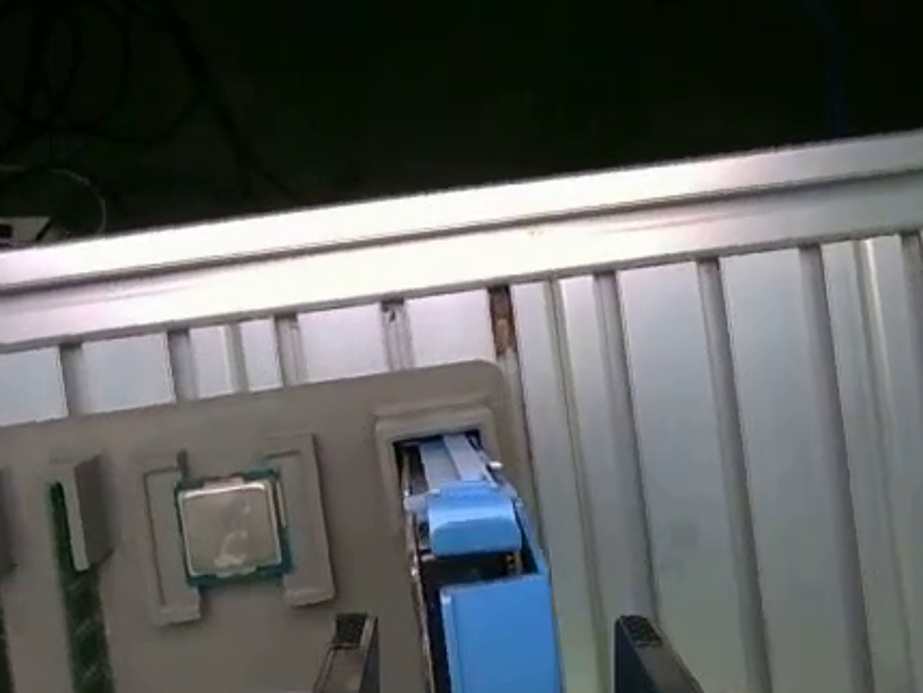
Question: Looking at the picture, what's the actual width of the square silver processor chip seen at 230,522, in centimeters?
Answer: Roughly 3.4 centimeters.

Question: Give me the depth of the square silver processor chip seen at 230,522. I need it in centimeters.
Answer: Roughly 29.3 centimeters.

